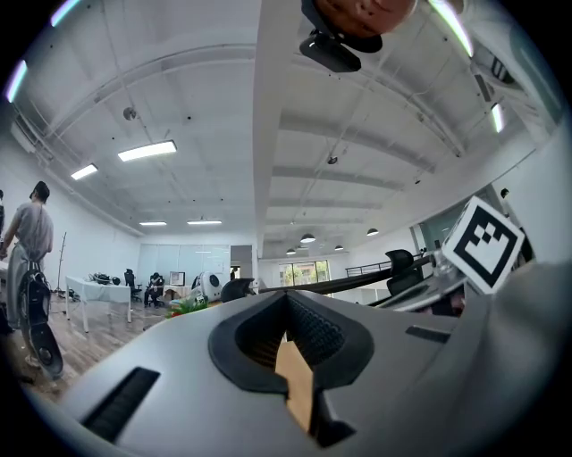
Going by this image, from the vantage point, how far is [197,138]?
2268 millimetres

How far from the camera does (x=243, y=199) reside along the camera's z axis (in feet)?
15.275

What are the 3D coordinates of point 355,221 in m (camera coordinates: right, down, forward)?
(3.676, -0.298, 6.691)

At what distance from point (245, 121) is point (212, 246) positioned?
15.535ft

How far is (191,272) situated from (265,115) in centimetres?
580.0

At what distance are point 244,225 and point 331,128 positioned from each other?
16.038 feet

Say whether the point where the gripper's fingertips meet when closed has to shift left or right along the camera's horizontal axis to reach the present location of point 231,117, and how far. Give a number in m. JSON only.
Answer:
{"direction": "left", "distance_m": 1.034}

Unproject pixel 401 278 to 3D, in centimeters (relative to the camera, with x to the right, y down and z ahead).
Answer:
(85.2, 38.1, 77.9)

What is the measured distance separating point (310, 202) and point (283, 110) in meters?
3.467

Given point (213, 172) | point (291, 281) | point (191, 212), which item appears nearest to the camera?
point (213, 172)

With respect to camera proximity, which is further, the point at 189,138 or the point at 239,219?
the point at 239,219

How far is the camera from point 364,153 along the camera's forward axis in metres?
3.085

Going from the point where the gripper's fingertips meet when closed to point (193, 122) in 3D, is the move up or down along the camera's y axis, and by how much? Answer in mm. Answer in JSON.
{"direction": "up", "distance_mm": 2081}

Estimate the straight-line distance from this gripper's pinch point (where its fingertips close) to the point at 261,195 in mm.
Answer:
1871

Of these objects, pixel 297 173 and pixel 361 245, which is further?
pixel 361 245

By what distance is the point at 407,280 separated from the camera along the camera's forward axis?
0.741m

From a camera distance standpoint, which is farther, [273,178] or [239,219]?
[239,219]

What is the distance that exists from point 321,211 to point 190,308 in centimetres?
576.5

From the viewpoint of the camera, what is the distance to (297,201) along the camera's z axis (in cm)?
509.6

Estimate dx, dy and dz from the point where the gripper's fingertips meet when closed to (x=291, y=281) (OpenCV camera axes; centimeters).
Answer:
(29.1, 266.2, 635.3)

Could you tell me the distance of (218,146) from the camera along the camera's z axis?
2.585 metres

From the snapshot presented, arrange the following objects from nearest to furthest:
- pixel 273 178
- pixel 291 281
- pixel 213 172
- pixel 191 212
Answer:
pixel 213 172 < pixel 273 178 < pixel 191 212 < pixel 291 281

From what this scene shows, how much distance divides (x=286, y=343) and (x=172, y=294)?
533.7 cm

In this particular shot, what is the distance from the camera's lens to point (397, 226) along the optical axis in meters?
5.073

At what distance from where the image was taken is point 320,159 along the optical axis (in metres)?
3.319

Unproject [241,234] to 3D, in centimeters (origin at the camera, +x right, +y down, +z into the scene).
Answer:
(-192.0, 30.2, 572.2)

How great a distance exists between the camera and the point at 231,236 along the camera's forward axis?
5575 mm
